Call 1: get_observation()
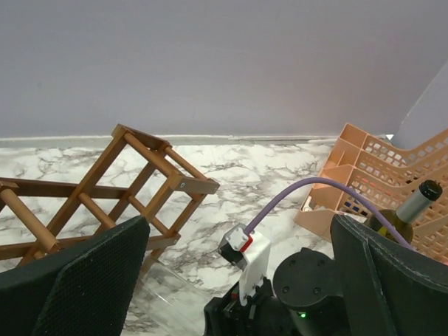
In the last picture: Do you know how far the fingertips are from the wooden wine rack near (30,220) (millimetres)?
284

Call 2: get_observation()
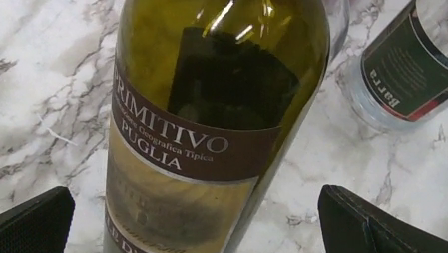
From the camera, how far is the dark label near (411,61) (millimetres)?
348

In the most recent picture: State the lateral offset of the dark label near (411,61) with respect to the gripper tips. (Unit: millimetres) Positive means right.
167

